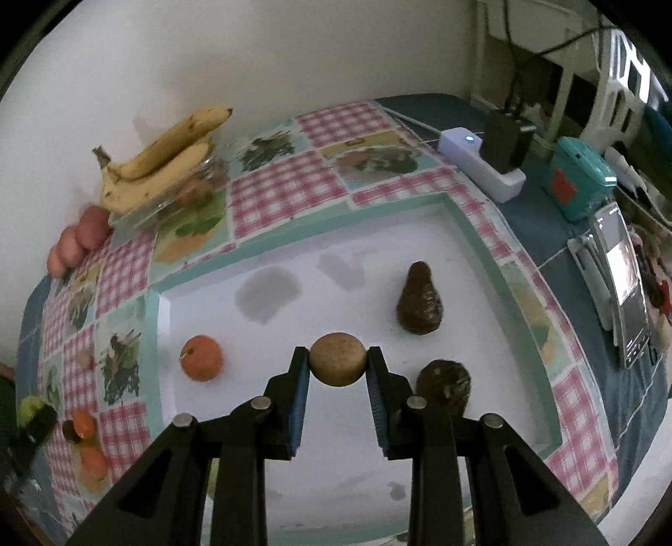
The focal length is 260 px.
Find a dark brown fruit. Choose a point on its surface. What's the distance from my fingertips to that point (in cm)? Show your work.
Where the fingertips would meet: pixel (337, 359), depth ≈ 12.9 cm
Dark brown fruit: pixel (418, 308), depth ≈ 16.4 cm
Forward = object depth - fingertip depth = 16.4 - 12.9 = 3.5 cm
Right of the fingertips ≈ 5.5 cm
Down from the fingertips ≈ -2.4 cm
Straight-line distance = √(forward² + right² + down²) = √(3.5² + 5.5² + (-2.4)²) = 6.9 cm
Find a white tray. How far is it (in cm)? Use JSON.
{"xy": [267, 304], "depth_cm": 21.2}
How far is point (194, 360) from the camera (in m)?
0.17
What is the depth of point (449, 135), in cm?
25.9
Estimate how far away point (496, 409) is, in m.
0.15
